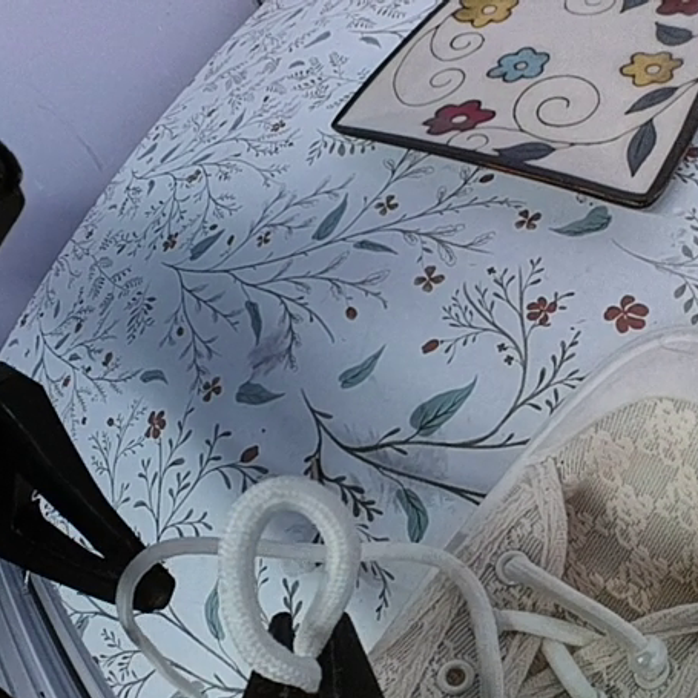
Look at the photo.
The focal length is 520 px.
Input: Would the square floral plate @ column 582, row 95 sit on the right once the photo is rotated through 180 degrees?
Output: no
Input: Suppose the robot wants the square floral plate @ column 582, row 95 to leave its view as fast as possible. Should it rotate the camera left or right?
Output: left
